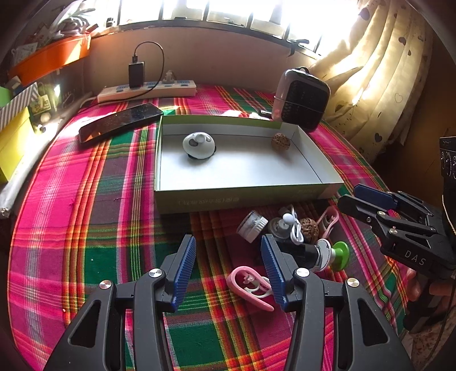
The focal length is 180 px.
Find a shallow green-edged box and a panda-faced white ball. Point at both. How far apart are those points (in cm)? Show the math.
Shallow green-edged box: pixel (228, 197), depth ≈ 16.7 cm
Panda-faced white ball: pixel (199, 145), depth ≈ 21.9 cm
Gap across the image ≈ 7.6 cm
Depth gap = 21.9 − 16.7 = 5.2 cm
Straight-line distance = √(gap across the image² + depth gap²) = √(7.6² + 5.2²) = 9.2 cm
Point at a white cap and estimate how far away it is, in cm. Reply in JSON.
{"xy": [252, 225], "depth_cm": 15.1}
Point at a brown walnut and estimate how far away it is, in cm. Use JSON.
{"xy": [280, 141], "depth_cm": 26.1}
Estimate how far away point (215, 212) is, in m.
0.180
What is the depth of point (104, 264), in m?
0.120
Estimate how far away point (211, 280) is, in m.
0.136
